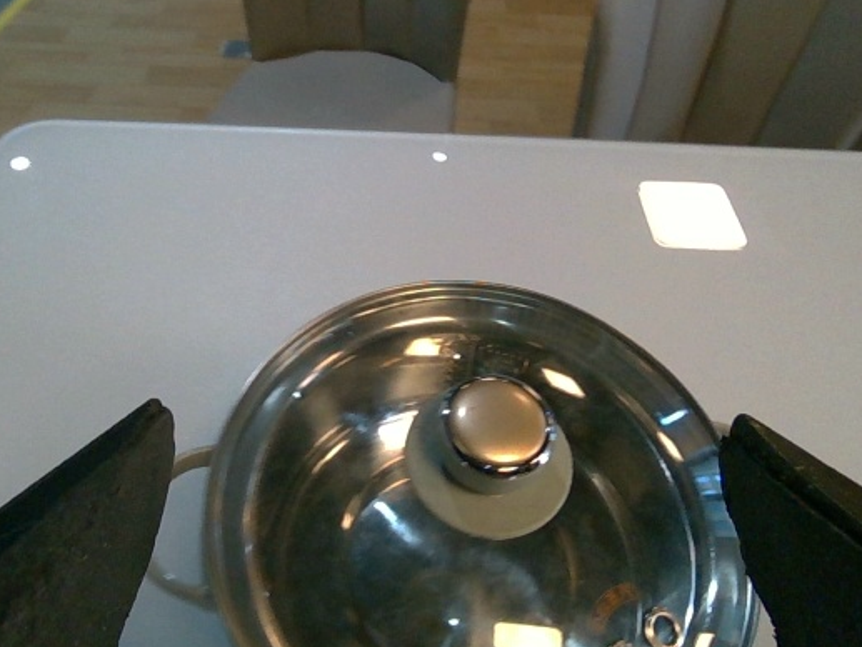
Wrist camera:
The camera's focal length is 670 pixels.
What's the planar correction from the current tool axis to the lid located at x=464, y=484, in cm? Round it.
right by 2 cm, down by 13 cm
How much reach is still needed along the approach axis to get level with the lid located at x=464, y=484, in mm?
112 mm
